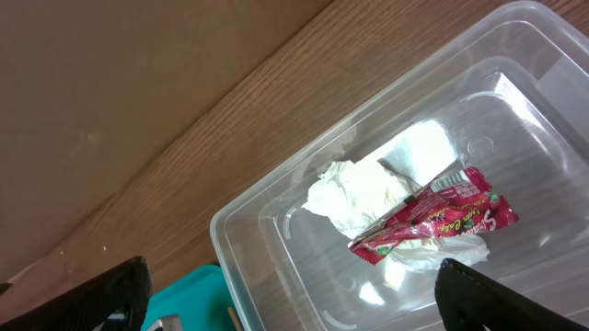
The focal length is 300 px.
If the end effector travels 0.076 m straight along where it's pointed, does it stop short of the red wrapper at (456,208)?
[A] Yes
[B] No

A

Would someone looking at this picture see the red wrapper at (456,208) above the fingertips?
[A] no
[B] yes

B

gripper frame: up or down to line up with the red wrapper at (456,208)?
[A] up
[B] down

B

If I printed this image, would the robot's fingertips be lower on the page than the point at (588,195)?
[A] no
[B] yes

B

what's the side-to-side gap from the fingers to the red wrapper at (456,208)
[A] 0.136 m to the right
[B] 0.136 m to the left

A

